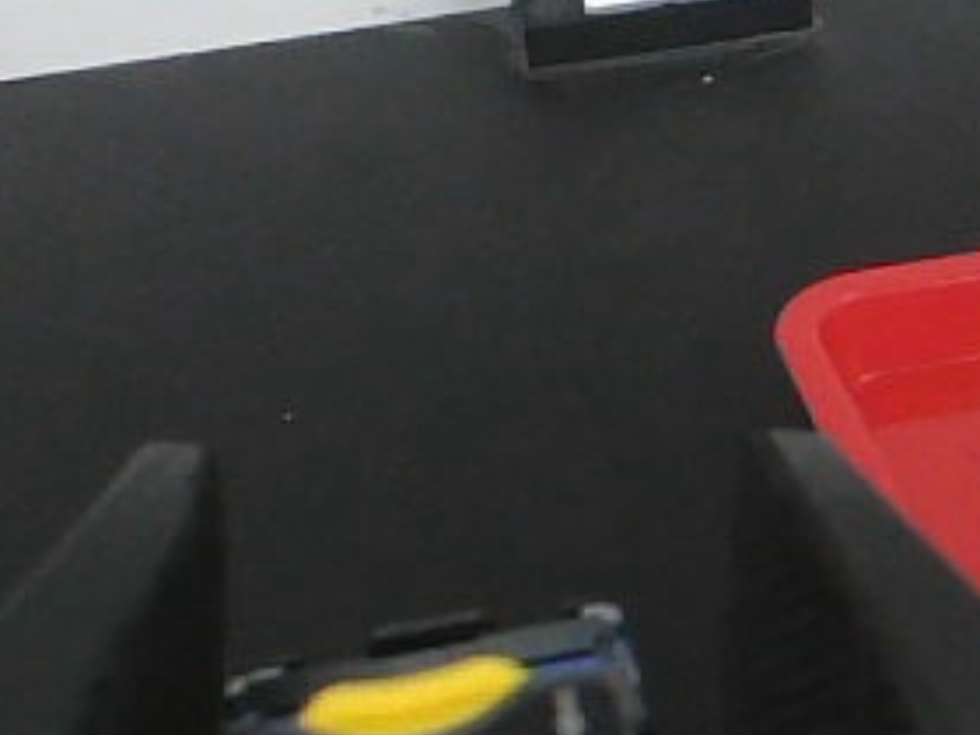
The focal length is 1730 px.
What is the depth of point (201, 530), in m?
0.105
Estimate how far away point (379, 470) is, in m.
0.595
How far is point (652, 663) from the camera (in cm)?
49.7
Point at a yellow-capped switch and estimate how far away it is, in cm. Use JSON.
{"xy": [432, 705], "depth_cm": 10.4}
